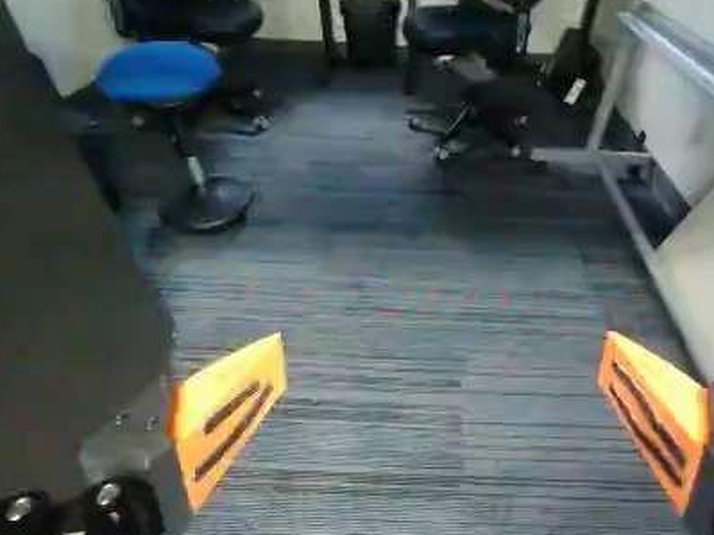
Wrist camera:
Q: What's the camera's distance to the bin @ [371, 31]? Round it.
A: 9 feet
Q: Is the blue stool @ [158, 70] out past 2 feet from the camera? (yes/no)
A: Yes
Q: Where along the depth axis is the point at [367, 42], counting from the camera? Round it.
A: 9 feet
Q: Which is farther from the spot the photo was taken from, the point at [81, 6] or the point at [688, 219]?
A: The point at [81, 6]
Q: Say the depth of the point at [74, 54]. Round it.
A: 8 feet
Q: Let me know the depth of the point at [240, 480]. Round it.
A: 3 feet
Q: How far away from the viewer does the point at [178, 93] sit? Round it.
A: 4 feet
Q: Length of the straight line joining the blue stool @ [158, 70] and the bin @ [371, 31]? Round it.
A: 6 feet
